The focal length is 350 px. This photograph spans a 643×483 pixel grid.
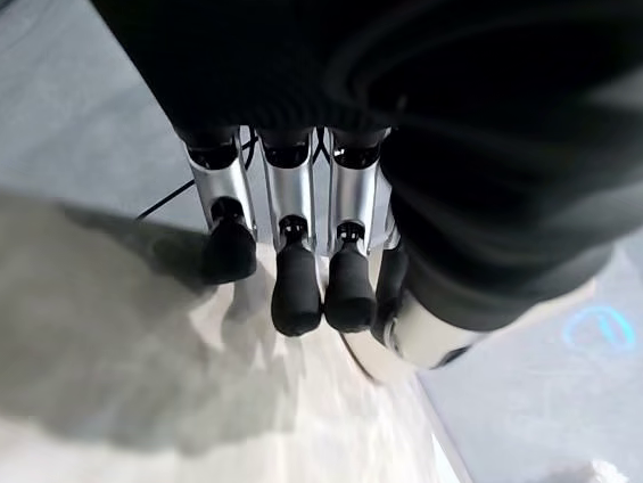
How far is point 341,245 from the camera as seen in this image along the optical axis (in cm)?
14.3

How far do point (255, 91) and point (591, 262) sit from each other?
0.068 meters

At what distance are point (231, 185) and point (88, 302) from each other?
0.075 meters

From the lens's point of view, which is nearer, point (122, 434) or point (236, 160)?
point (122, 434)

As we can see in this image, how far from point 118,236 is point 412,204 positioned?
6.7 cm

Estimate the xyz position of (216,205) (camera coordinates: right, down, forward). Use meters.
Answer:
(-0.039, -0.013, 0.135)

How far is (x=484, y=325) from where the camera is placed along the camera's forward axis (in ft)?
0.266

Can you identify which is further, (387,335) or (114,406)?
(387,335)

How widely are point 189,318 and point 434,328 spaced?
0.210 feet

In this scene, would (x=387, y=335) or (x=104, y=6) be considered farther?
(x=387, y=335)

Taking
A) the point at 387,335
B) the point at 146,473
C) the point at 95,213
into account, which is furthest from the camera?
the point at 387,335

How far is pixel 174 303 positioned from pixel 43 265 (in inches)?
1.22

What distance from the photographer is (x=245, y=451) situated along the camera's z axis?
0.272 feet

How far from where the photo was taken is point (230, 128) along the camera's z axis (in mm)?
121

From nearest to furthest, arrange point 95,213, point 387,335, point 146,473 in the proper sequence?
point 146,473 → point 95,213 → point 387,335

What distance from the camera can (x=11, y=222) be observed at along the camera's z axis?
63 mm

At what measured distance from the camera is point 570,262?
2.37 inches

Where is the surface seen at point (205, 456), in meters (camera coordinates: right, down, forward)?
(-0.024, 0.045, 0.072)

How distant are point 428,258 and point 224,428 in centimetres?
6.1

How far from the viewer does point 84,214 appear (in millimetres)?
79

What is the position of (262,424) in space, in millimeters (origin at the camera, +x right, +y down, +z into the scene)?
(-16, 50, 95)

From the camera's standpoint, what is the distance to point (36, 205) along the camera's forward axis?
2.75 inches

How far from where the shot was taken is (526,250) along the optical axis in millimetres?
58
